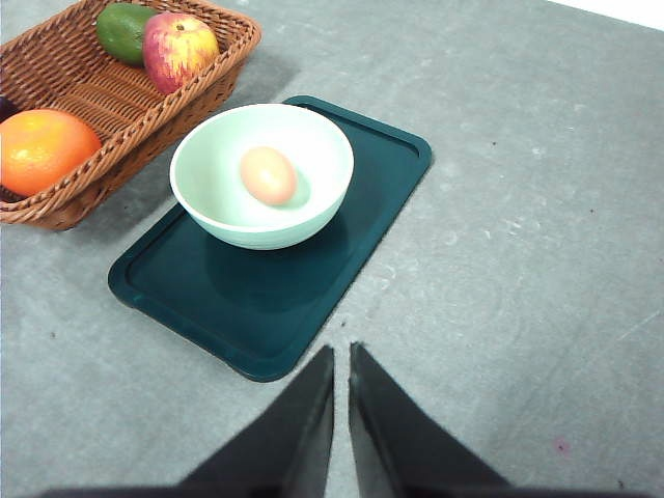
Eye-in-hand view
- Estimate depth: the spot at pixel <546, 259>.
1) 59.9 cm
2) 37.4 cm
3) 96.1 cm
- 2
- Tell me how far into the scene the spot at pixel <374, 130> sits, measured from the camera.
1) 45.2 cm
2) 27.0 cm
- 1
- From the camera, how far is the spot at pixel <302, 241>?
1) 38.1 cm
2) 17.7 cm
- 1
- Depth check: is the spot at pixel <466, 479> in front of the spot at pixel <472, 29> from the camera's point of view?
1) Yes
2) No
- 1
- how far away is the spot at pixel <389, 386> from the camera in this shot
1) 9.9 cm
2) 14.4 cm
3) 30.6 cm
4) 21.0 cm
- 1
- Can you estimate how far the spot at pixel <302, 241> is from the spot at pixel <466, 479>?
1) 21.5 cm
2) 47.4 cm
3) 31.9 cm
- 3
